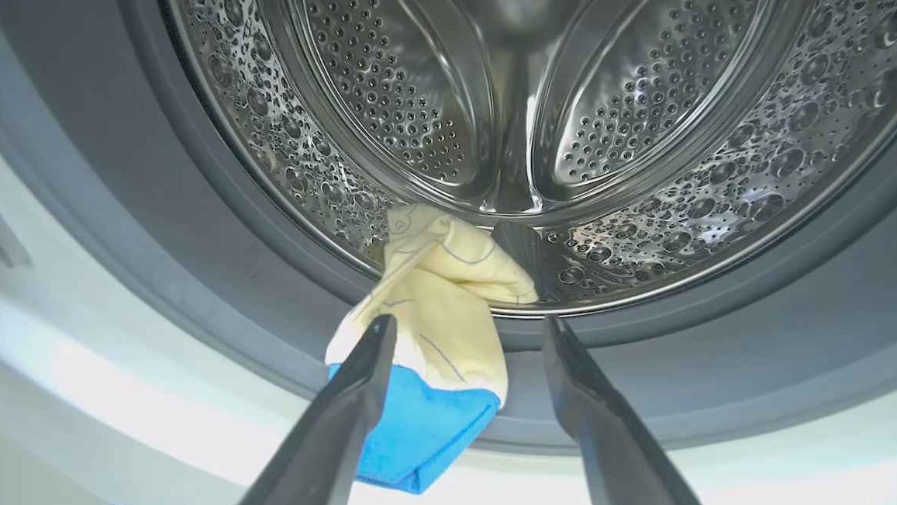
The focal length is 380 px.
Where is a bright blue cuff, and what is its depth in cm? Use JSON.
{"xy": [432, 421], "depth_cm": 16.0}
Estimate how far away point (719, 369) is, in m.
0.161
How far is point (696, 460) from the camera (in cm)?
17.8
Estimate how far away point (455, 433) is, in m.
0.161
